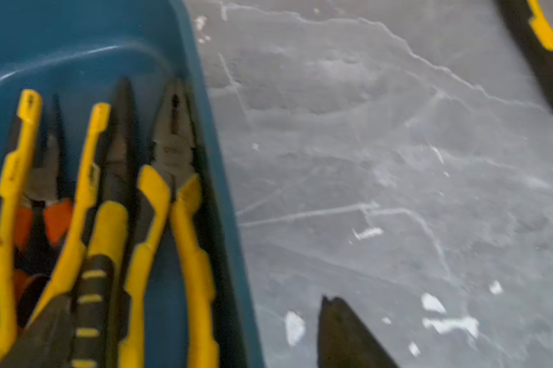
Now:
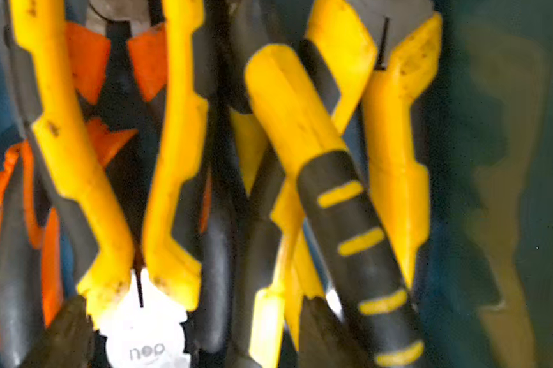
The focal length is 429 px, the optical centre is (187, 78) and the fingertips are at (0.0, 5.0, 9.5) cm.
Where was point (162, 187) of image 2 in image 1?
[59, 281]
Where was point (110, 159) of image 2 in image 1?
[22, 290]
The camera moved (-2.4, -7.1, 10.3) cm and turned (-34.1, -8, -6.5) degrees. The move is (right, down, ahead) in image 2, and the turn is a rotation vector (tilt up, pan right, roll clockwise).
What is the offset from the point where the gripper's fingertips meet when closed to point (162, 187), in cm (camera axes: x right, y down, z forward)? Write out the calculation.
Same point in image 1: (59, 281)
Lens distortion: small, but non-square pixels can throw off triangulation
Depth ≈ 10.8 cm
Right of the camera = (x − centre x) × depth ÷ focal length = (162 − 187) × 10.8 ÷ 429 = -0.6 cm
Down from the camera = (y − centre y) × depth ÷ focal length = (187 − 78) × 10.8 ÷ 429 = 2.7 cm
Offset = (right, down, depth) − fingertips = (-0.6, 2.7, 10.8) − (0.0, 5.0, 9.5) = (-0.6, -2.3, 1.3) cm
Between the fingers? no
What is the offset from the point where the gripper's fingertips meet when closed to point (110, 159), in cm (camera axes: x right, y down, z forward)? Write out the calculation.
Same point in image 1: (22, 290)
Lens distortion: small, but non-square pixels can throw off triangulation
Depth ≈ 12.4 cm
Right of the camera ≈ -2.3 cm
Down from the camera ≈ 2.2 cm
Offset = (right, down, depth) − fingertips = (-2.3, 2.2, 12.4) − (0.0, 5.0, 9.5) = (-2.3, -2.8, 2.9) cm
Between the fingers? no
